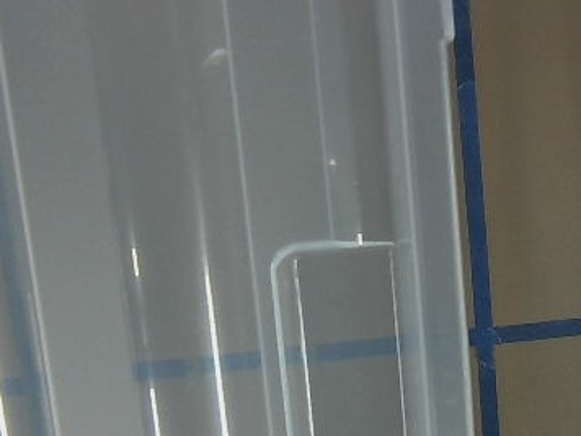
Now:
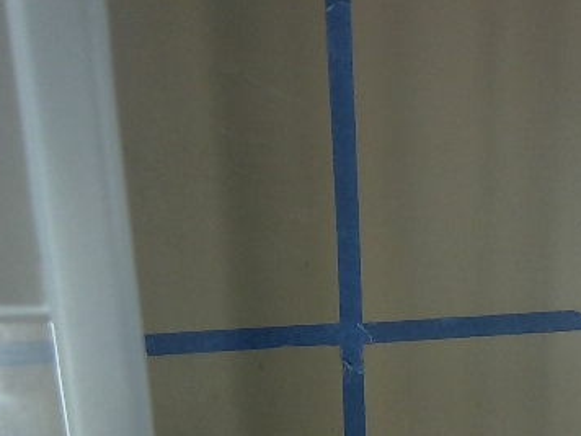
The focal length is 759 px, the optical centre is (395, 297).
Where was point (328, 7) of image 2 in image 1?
[459, 86]
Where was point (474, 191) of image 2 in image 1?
[574, 218]
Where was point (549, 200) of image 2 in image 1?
out of view
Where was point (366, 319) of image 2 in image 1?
[495, 323]
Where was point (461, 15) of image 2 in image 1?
[557, 85]
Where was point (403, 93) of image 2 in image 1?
[517, 146]
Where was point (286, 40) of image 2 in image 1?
hidden
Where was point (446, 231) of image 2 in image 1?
[554, 250]
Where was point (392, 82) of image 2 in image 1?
[508, 138]
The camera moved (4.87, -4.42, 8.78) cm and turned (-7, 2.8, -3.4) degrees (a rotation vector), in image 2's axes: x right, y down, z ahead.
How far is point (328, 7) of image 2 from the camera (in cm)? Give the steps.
In image 1: (459, 86)
Lens distortion: small
Without the rotation = (459, 86) rotated by (7, -2.8, 3.4) degrees = (439, -14)
Shift in x = 439 − 328 = 111 px
Pixels from centre = 439 − 395 = 44 px
Depth = (focal length × move right − pixels from centre × move ahead) / shift = (759 × 4.87 − 44 × 8.78) / 111 = (3696.33 − 386.32) / 111 = 3310.01 / 111 = 29.8 cm
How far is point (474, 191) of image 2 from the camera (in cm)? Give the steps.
In image 1: (574, 218)
Lens distortion: small
Without the rotation = (574, 218) rotated by (7, -2.8, 3.4) degrees = (545, 134)
Shift in x = 545 − 474 = 71 px
Pixels from centre = 545 − 395 = 150 px
Depth = (focal length × move right − pixels from centre × move ahead) / shift = (759 × 4.87 − 150 × 8.78) / 71 = (3696.33 − 1317) / 71 = 2379.33 / 71 = 33.5 cm
